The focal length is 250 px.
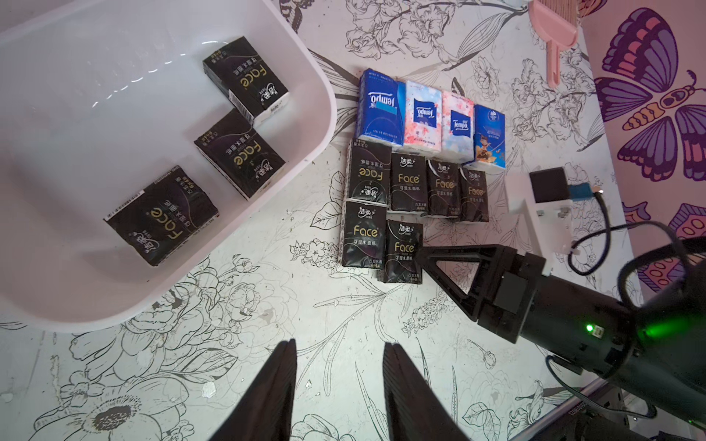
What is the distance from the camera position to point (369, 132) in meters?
0.259

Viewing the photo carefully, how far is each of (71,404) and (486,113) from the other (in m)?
0.485

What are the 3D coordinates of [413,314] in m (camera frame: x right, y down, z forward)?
(0.084, 0.106, 0.288)

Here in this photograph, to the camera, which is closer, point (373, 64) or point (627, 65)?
point (373, 64)

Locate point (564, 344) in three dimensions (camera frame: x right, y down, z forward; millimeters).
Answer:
(165, 89, 183)

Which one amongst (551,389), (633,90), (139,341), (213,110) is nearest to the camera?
(139,341)

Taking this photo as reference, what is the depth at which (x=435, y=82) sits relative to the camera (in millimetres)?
334

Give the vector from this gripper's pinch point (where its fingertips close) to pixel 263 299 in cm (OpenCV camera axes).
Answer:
(-7.4, 2.3, 14.0)

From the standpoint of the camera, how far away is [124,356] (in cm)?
19.6

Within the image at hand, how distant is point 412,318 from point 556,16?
0.540 meters

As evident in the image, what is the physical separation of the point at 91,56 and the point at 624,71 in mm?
778

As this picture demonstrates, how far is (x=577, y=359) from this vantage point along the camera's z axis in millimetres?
180

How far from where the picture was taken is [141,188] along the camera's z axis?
0.686 feet

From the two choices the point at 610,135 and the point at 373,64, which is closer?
the point at 373,64

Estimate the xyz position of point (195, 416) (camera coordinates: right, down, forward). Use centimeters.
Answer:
(-12.2, 15.8, 20.9)

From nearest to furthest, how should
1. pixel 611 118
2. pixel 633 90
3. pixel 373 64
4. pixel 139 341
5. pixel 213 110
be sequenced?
pixel 139 341, pixel 213 110, pixel 373 64, pixel 633 90, pixel 611 118

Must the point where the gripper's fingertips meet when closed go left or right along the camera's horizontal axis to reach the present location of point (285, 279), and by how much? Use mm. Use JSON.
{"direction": "left", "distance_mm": 55}

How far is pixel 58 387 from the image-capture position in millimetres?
182

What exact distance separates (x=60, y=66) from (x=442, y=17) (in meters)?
0.417

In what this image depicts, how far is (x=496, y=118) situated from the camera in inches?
12.81

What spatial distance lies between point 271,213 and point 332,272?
0.279 ft

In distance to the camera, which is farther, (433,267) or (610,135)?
(610,135)

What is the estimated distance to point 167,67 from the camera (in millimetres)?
226

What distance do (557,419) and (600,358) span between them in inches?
10.73

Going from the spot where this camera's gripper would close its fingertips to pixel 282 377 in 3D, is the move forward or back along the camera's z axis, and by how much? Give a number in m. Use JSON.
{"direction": "back", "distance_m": 0.020}

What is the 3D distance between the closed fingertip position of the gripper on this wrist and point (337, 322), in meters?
0.170

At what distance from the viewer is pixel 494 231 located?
34.2 centimetres
